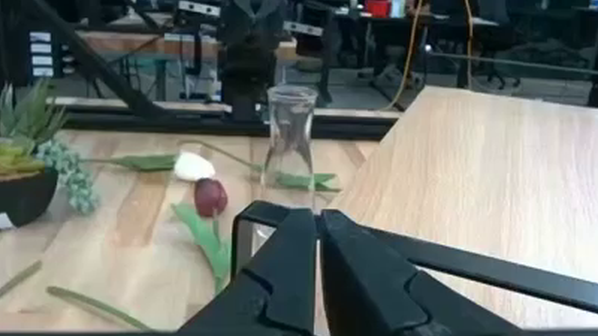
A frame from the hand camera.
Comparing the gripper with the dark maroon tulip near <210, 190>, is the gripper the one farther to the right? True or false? True
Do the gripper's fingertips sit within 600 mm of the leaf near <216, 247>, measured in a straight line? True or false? True
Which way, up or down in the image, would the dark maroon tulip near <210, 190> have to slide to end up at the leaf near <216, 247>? Down
